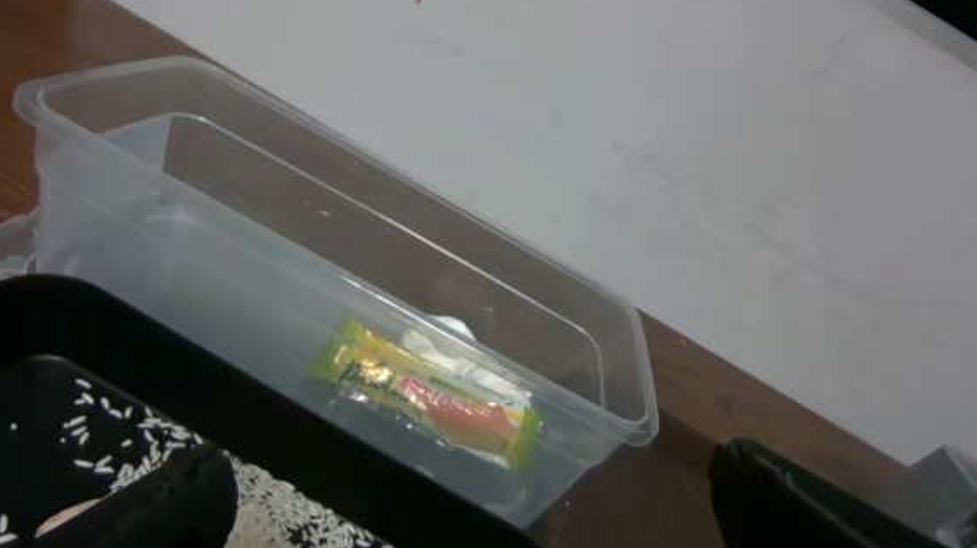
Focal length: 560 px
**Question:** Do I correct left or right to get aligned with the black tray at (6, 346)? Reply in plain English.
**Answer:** The black tray at (6, 346)? left.

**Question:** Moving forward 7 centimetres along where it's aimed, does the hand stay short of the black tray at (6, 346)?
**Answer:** yep

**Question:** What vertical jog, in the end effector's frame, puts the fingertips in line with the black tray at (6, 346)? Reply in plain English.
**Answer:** You'd move 5.9 centimetres down.

